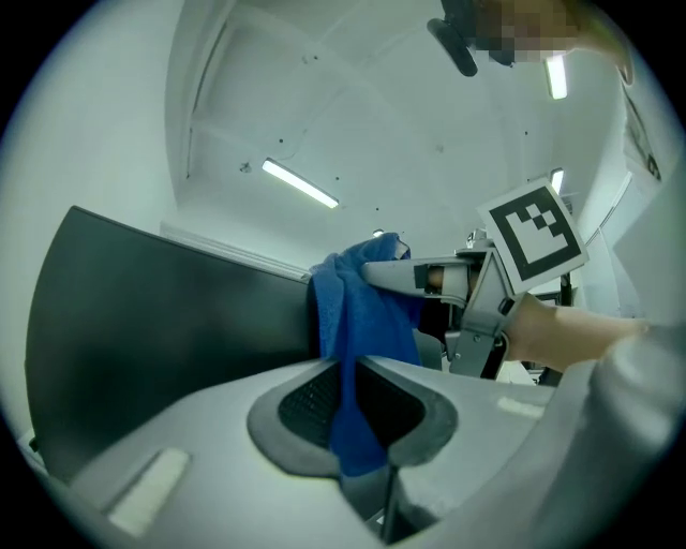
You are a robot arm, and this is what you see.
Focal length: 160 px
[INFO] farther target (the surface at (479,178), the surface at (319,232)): the surface at (319,232)
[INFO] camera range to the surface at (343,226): 3.6 meters
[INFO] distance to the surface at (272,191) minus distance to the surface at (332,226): -0.9 meters
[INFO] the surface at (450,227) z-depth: 3.1 meters
